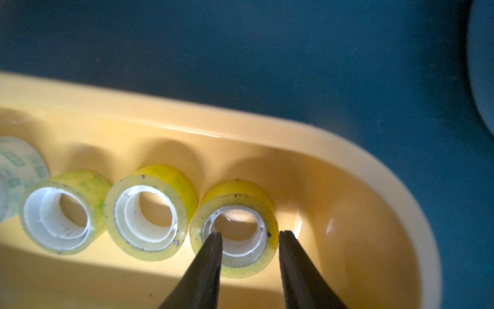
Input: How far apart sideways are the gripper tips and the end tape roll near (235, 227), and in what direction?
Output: 0.7 cm to the left
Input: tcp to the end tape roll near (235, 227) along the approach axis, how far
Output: 1.3 cm
